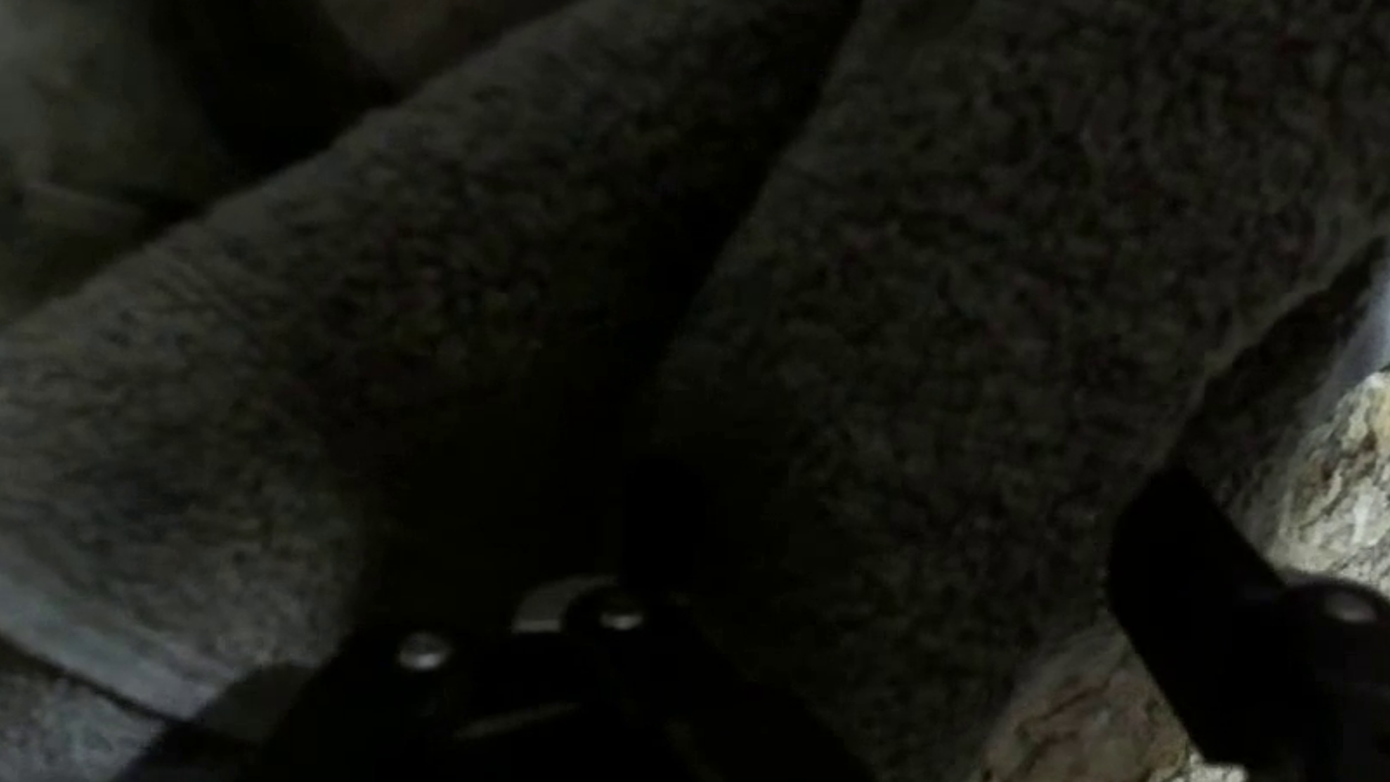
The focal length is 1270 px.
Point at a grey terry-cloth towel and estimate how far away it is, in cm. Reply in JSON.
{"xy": [843, 229], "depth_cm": 14.0}
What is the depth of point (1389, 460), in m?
0.333
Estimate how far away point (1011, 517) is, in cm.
14.5
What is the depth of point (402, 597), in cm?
15.0
